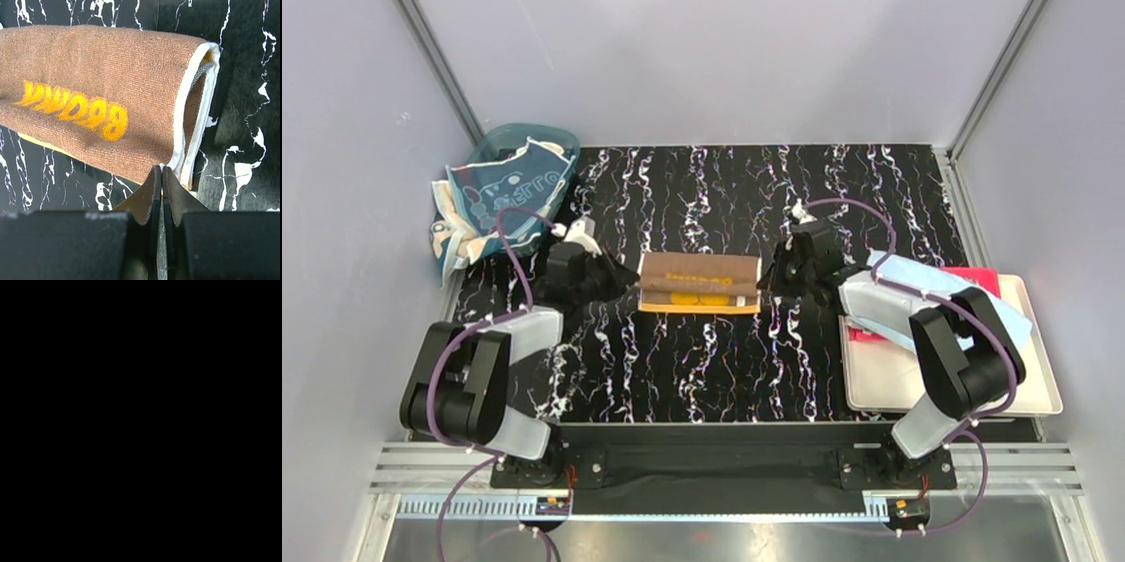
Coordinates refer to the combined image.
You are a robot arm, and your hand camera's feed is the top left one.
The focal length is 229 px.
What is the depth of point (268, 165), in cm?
16.5
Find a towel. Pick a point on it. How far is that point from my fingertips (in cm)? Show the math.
Where the fingertips would meet: pixel (161, 172), depth ≈ 14.9 cm
Towel: pixel (93, 87), depth ≈ 19.6 cm
Forward = object depth - fingertip depth = 19.6 - 14.9 = 4.7 cm
Right of the fingertips ≈ -6.0 cm
Down from the fingertips ≈ -6.6 cm
Distance = √(forward² + right² + down²) = √(4.7² + (-6.0)² + (-6.6)²) = 10.1 cm
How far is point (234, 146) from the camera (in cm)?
17.5
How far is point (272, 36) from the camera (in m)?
0.150
